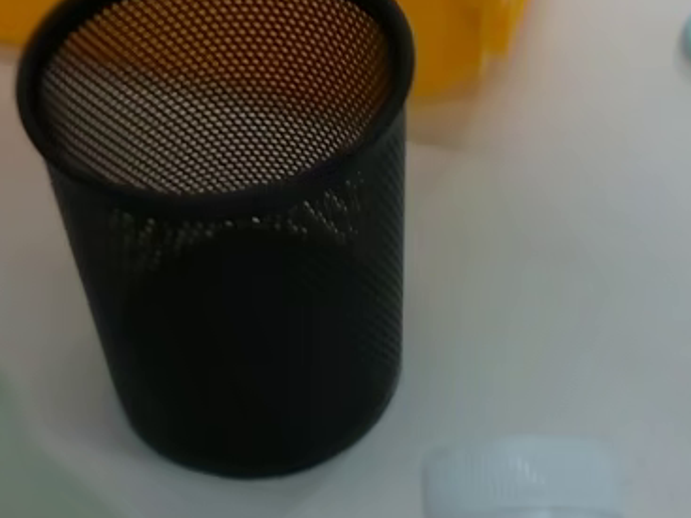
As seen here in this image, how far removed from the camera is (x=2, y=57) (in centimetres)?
40.2

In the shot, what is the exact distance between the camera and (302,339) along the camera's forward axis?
25.2 centimetres

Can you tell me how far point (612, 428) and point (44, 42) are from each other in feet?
0.550

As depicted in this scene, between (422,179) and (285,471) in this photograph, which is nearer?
(285,471)

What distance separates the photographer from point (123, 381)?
27.7 cm

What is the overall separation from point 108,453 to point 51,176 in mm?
95

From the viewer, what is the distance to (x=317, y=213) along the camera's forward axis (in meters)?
0.224

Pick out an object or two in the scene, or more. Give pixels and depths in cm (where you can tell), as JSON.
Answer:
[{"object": "bottle cap", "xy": [518, 501]}, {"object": "pen holder", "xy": [224, 198], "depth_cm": 21.2}]

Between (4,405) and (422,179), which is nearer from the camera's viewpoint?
(4,405)

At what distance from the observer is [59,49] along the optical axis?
25.0 cm

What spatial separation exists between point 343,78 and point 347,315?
0.055m

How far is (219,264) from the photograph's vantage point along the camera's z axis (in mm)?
227

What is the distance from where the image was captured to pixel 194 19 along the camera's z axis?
27.0cm

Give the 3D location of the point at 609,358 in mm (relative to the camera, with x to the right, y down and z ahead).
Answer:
(70, 27, 310)

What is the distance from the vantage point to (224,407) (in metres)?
0.265

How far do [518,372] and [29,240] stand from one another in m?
0.151

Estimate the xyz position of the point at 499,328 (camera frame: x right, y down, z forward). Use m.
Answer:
(0.042, 0.019, 0.318)

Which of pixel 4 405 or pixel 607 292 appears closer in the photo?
pixel 4 405
